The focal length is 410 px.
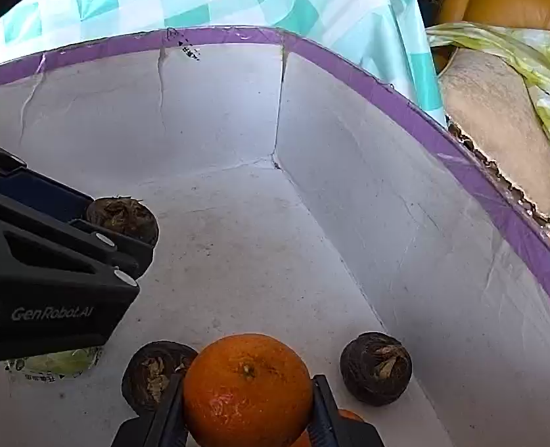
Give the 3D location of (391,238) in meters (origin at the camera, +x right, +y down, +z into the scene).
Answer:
(0.063, 0.007, 0.215)

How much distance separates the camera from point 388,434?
0.586 feet

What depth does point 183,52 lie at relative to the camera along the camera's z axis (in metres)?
0.253

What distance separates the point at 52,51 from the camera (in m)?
0.212

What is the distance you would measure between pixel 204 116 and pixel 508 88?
25.31 inches

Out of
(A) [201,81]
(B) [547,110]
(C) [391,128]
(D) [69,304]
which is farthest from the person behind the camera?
(B) [547,110]

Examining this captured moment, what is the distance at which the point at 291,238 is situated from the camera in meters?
0.270

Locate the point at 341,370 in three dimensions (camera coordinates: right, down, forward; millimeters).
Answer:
(35, 74, 197)

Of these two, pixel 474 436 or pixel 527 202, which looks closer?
pixel 474 436

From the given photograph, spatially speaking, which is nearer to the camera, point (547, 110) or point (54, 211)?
point (54, 211)

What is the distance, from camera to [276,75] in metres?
0.278

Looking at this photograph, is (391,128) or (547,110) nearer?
(391,128)

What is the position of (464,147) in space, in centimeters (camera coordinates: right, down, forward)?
(8.3, -3.6, 16.3)

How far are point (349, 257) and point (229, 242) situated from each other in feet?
0.254

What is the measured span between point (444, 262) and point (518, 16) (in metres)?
1.139

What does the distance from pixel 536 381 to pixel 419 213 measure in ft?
0.318

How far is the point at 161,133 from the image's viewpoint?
28.2 centimetres

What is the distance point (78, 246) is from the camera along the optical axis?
97mm

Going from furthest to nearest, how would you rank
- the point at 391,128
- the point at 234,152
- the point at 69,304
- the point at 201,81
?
the point at 234,152
the point at 201,81
the point at 391,128
the point at 69,304

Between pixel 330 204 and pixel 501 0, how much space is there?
3.700 ft

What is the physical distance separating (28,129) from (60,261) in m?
0.207

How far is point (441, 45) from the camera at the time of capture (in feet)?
2.653

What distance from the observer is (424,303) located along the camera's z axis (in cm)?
19.3
